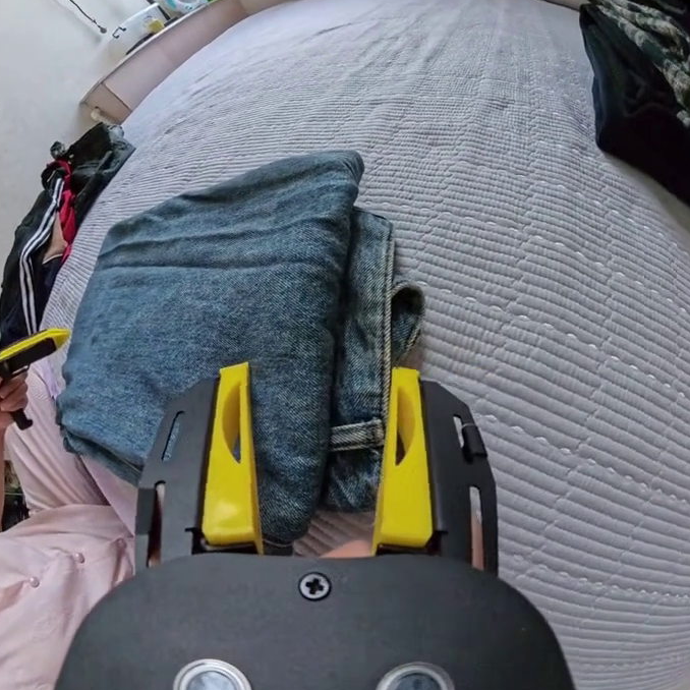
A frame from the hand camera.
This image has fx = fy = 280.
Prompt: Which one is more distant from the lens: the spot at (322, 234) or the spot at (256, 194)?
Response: the spot at (256, 194)

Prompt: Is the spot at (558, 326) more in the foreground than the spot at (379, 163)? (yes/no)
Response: Yes.

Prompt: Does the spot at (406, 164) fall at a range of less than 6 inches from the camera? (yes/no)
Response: No.

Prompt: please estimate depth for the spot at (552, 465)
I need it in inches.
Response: Roughly 5.4 inches from the viewpoint.

